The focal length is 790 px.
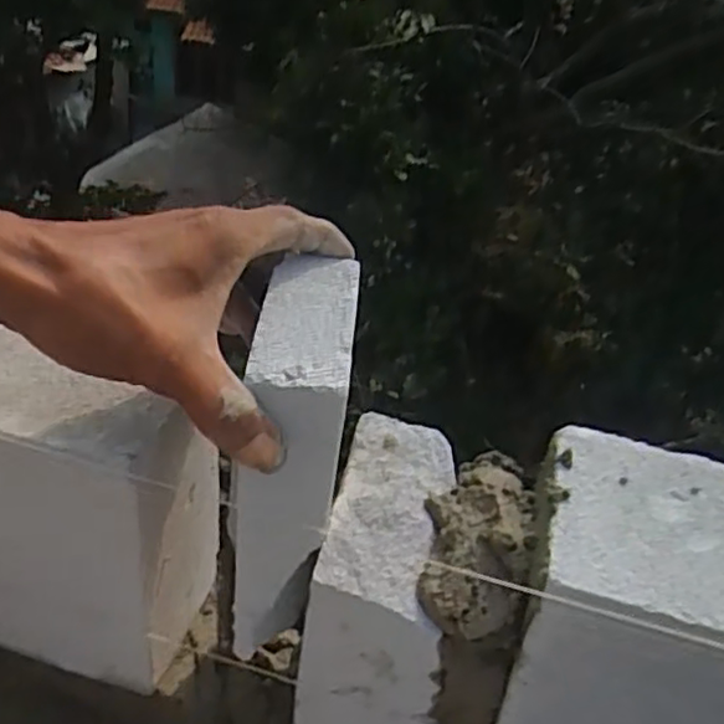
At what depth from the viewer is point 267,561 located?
1.201 feet

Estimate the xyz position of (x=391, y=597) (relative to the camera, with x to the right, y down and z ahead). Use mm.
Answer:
(13, 108, 378)

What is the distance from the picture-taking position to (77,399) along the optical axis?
39.2 cm

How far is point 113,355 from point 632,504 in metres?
0.241

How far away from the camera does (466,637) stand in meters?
0.377

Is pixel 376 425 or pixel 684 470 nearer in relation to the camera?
pixel 684 470

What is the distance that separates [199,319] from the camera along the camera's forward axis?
0.307 metres

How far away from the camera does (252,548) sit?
35.9 centimetres

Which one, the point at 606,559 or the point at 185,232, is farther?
the point at 606,559

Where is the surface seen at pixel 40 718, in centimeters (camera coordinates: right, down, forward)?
(-20.0, 22.0, 49.9)

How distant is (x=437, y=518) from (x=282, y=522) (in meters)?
0.092

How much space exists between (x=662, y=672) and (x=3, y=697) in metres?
0.391

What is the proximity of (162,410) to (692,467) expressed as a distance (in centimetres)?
26.0

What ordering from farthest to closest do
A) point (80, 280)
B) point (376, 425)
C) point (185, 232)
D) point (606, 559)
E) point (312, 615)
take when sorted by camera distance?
point (376, 425) → point (312, 615) → point (606, 559) → point (185, 232) → point (80, 280)

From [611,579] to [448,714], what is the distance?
126 mm

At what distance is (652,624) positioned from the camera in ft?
1.097

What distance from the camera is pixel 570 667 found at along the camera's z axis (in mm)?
366

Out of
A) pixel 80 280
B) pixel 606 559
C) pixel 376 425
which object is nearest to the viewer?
pixel 80 280

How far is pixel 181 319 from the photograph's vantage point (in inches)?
11.87

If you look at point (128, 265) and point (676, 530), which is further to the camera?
point (676, 530)

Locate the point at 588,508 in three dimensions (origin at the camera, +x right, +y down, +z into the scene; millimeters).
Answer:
(101, 65, 370)

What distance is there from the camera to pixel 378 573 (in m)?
0.382

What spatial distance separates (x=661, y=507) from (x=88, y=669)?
0.340 m
